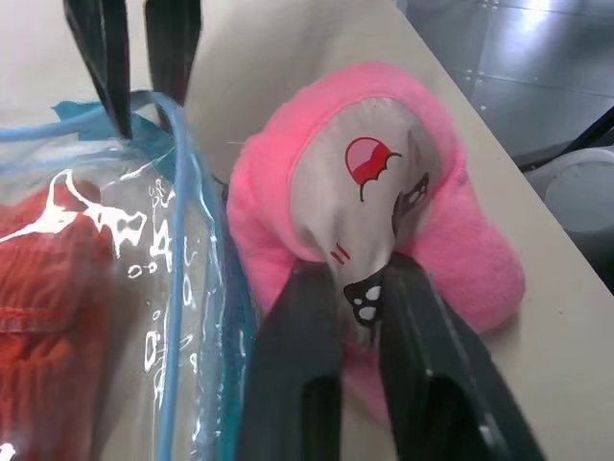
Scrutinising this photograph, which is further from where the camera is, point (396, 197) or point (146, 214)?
point (146, 214)

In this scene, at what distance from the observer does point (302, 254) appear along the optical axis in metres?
0.086

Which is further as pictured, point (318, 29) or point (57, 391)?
point (318, 29)

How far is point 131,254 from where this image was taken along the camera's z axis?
15.4cm

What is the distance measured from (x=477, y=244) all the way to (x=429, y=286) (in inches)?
1.62

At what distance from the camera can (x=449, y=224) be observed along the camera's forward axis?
10.5cm

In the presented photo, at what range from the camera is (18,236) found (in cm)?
13.8

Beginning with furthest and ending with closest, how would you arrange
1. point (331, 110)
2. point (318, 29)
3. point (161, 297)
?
point (318, 29), point (161, 297), point (331, 110)

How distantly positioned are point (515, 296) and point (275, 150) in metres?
0.084

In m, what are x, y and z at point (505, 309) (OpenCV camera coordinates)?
(0.060, 0.024, 0.113)

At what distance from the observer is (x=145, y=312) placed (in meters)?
0.143

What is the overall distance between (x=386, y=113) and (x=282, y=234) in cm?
3.8

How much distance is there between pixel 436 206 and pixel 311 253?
0.140 feet

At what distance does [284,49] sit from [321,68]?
0.104ft

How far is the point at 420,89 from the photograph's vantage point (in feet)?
0.332

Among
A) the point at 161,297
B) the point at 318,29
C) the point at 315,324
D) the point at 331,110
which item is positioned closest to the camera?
the point at 315,324

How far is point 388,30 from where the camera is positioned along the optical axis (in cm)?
24.4

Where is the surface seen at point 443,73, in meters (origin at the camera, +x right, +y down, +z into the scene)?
(0.080, -0.092, 0.219)

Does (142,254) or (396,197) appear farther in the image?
(142,254)

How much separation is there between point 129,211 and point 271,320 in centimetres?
12.1

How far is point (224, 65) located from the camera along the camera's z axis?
232 millimetres

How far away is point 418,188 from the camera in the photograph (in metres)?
0.097

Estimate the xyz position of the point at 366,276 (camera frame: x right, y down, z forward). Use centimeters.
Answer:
(1.3, 0.9, 8.1)
